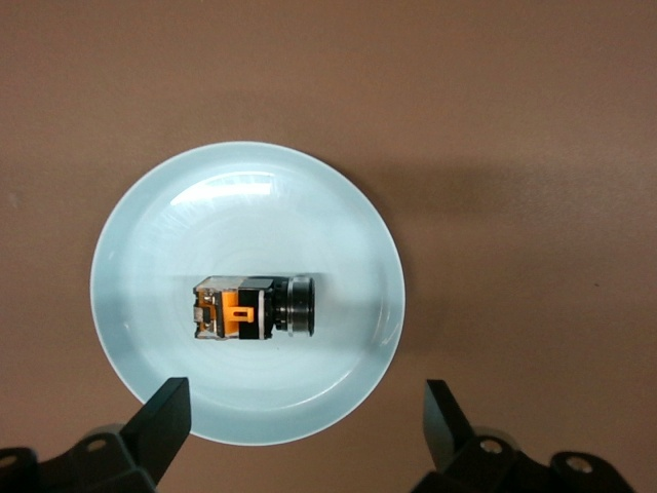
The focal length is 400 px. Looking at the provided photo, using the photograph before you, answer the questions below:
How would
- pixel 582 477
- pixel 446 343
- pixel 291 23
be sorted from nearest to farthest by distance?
1. pixel 582 477
2. pixel 291 23
3. pixel 446 343

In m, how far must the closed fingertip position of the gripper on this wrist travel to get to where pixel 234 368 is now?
0.110

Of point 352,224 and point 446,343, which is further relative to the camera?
point 446,343

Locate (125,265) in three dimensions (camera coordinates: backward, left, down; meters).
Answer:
(-0.243, 0.126, 0.009)

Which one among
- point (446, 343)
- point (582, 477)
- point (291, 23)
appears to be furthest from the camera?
point (446, 343)

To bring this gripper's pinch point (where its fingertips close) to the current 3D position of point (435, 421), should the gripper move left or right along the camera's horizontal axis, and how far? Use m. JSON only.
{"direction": "right", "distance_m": 0.045}

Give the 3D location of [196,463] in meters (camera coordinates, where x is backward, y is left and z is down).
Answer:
(-0.273, 0.094, 0.147)

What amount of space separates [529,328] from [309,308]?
0.479ft

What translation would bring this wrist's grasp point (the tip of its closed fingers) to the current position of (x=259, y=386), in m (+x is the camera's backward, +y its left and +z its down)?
(-0.096, 0.037, 0.027)

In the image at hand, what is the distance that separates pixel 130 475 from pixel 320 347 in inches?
6.79

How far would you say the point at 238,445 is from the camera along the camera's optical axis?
0.812ft

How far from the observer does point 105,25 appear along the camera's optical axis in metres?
0.228

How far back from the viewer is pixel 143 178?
226 mm

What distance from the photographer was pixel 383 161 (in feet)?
0.789

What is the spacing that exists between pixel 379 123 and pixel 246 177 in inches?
3.34

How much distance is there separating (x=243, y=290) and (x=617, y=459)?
27.9 centimetres

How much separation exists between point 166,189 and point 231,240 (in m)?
0.048

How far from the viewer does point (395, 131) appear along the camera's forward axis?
0.238m

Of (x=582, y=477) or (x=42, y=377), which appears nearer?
(x=582, y=477)

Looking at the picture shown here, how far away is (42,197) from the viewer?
24.4 centimetres

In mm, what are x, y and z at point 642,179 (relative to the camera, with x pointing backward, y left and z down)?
(-242, -190, -44)

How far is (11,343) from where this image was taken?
10.19 inches

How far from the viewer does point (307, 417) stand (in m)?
0.253

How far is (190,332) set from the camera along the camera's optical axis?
256 mm

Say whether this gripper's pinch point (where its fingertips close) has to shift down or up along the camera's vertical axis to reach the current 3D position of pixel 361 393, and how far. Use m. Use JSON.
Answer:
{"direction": "down", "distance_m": 0.026}

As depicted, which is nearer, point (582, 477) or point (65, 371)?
point (582, 477)

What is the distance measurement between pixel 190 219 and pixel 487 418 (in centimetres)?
23.4
